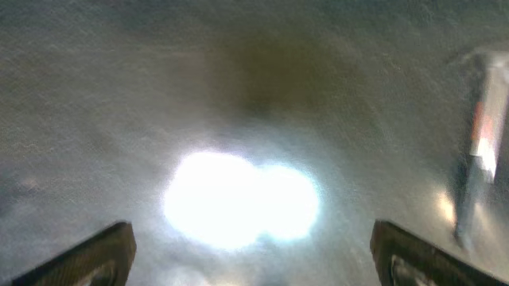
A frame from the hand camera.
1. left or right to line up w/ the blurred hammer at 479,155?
right
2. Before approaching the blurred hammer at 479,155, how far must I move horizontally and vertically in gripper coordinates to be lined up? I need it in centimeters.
21.2 to the right and 5.1 down
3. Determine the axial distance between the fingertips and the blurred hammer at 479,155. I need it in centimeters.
14.3
